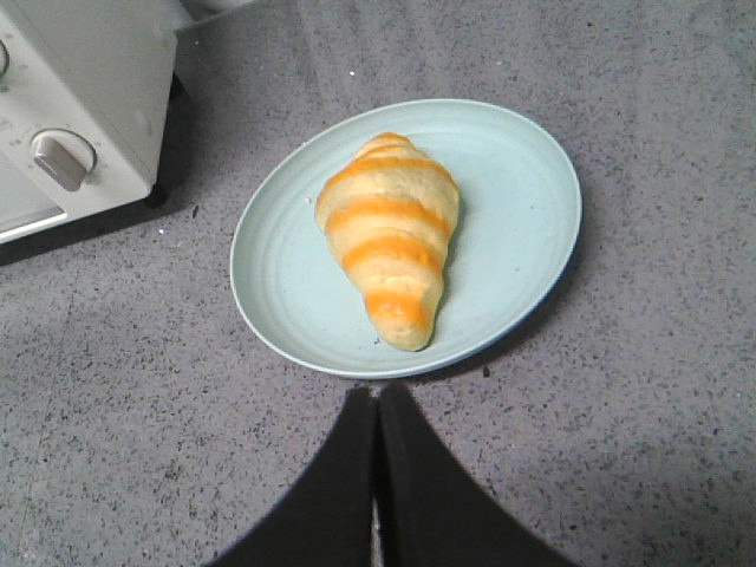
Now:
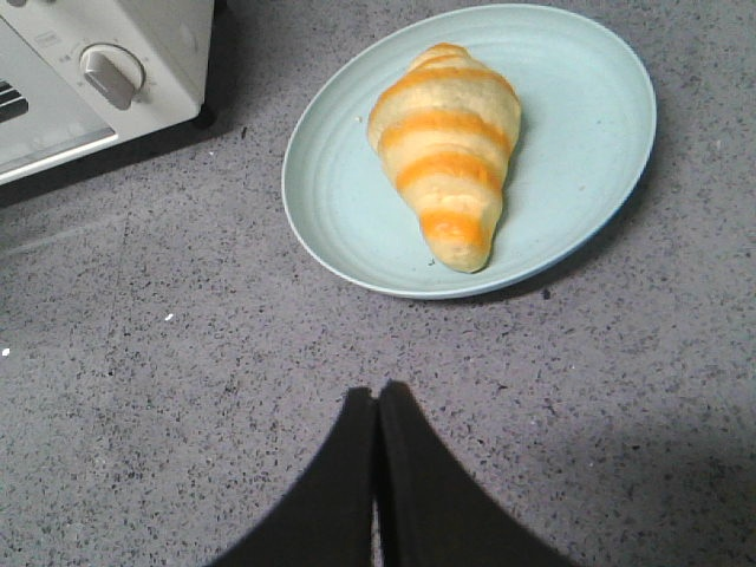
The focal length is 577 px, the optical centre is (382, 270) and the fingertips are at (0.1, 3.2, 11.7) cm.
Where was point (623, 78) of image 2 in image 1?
[551, 168]
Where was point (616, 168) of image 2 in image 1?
[547, 250]
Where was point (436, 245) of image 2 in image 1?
[380, 324]
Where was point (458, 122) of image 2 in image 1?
[399, 208]
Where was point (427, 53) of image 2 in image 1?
[372, 142]
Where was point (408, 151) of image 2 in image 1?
[352, 234]
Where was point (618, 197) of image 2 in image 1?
[550, 278]
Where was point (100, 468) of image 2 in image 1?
[29, 563]
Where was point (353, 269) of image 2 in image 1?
[299, 349]
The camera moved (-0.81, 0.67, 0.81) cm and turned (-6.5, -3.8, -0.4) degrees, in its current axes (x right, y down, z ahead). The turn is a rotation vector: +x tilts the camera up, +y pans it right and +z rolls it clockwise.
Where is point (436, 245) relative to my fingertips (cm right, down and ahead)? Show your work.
In image 1: (380, 324)
Lens distortion: small
Corrected for the turn = (380, 324) rotated by (6.5, 3.8, 0.4) degrees = (418, 259)
Parallax in x = 418 − 436 = -18 px
Pixels from centre = 418 − 382 = 36 px
Depth = (focal length × move right − pixels from centre × move ahead) / parallax = (577 × (-0.81) − 36 × 0.81) / (-18) = (-467.37 − 29.16) / (-18) = -496.53 / (-18) = 27.6 cm
Right of the camera = (x − centre x) × depth / focal length = (436 − 382) × 27.6 / 577 = 2.6 cm
Down from the camera = (y − centre y) × depth / focal length = (245 − 270) × 27.6 / 577 = -1.2 cm
Offset = (right, down, depth) − fingertips = (2.6, -1.2, 27.6) − (0.1, 3.2, 11.7) = (2.5, -4.4, 15.9) cm
Would the fingertips close on that exact spot? no
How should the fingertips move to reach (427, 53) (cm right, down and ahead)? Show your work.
In image 1: (372, 142)
Lens distortion: small, but the shift is too small to rely on once the turn is undone
Estimated depth ≈ 33.4 cm
Right of the camera = (x − centre x) × depth / focal length = (427 − 382) × 33.4 / 577 = 2.6 cm
Down from the camera = (y − centre y) × depth / focal length = (53 − 270) × 33.4 / 577 = -12.6 cm
Offset = (right, down, depth) − fingertips = (2.6, -12.6, 33.4) − (0.1, 3.2, 11.7) = (2.5, -15.8, 21.7) cm
Would the fingertips close on that exact spot? no
